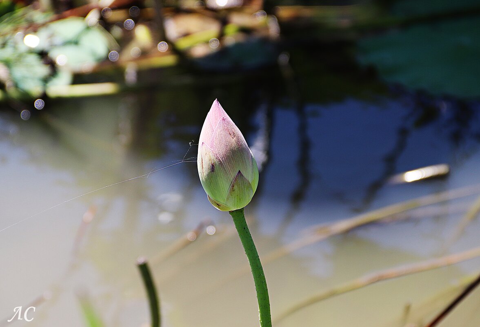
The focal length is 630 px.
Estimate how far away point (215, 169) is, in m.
0.521
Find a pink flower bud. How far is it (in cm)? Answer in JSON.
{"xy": [225, 161], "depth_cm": 52.0}
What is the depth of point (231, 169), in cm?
52.0
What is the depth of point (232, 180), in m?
0.521
